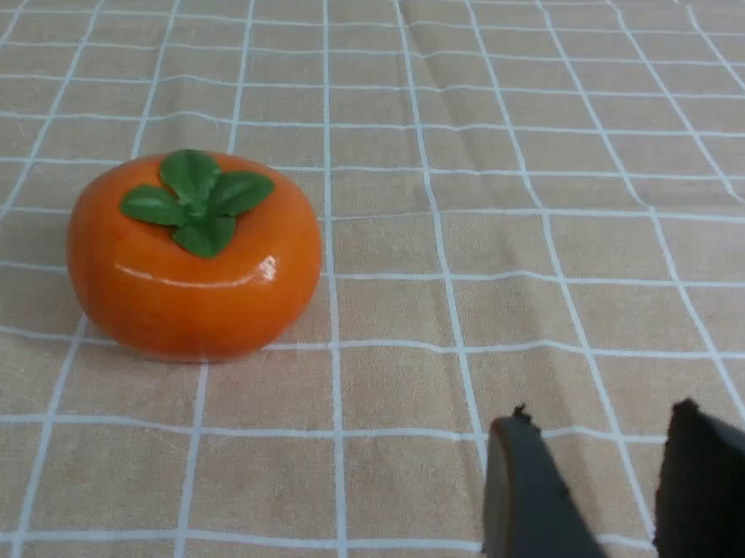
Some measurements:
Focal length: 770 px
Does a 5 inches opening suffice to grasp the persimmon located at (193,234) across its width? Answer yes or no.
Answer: yes
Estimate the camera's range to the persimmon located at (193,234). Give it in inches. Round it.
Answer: 10
